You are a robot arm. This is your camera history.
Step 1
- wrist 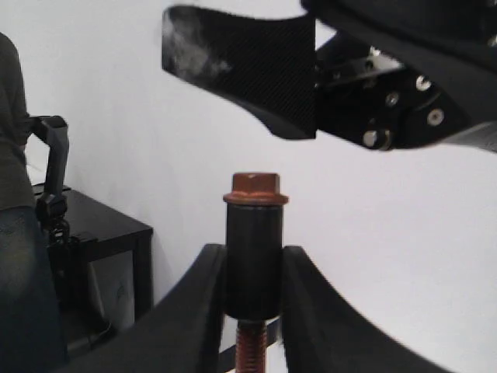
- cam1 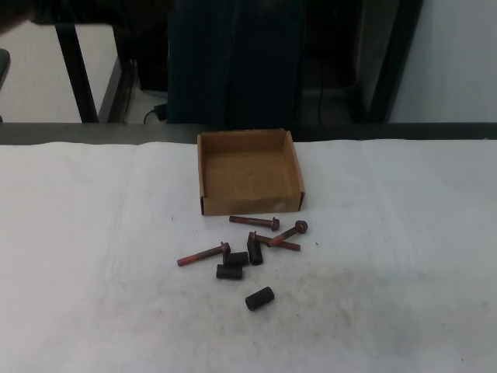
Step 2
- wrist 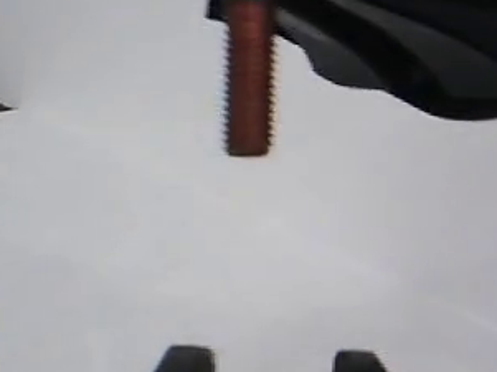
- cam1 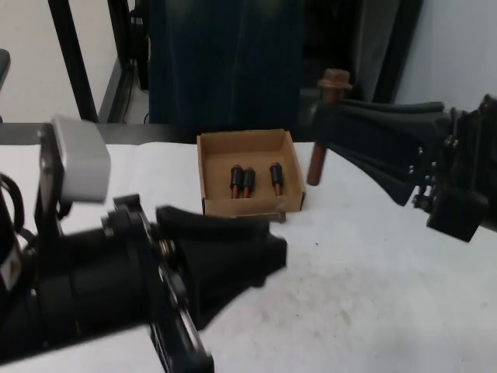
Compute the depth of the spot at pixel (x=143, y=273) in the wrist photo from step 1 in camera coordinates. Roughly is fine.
It's about 152 cm away.
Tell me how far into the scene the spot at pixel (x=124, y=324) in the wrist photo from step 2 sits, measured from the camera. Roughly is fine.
Around 59 cm.
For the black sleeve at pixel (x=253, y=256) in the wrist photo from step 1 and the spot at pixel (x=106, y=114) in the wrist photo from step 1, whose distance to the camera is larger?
The farther one is the spot at pixel (x=106, y=114) in the wrist photo from step 1.
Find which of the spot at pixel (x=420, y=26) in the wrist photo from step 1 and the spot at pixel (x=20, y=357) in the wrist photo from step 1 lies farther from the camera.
The spot at pixel (x=20, y=357) in the wrist photo from step 1 is the farther one.
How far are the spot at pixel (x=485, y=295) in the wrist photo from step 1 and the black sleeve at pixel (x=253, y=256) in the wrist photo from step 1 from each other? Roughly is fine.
They're about 72 cm apart.
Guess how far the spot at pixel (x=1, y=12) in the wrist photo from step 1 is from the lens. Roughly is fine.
It's roughly 221 cm from the lens.
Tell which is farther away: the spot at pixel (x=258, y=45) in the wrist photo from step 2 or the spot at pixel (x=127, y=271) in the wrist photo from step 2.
The spot at pixel (x=127, y=271) in the wrist photo from step 2.
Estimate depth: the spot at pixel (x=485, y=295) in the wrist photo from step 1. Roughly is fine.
About 67 cm.
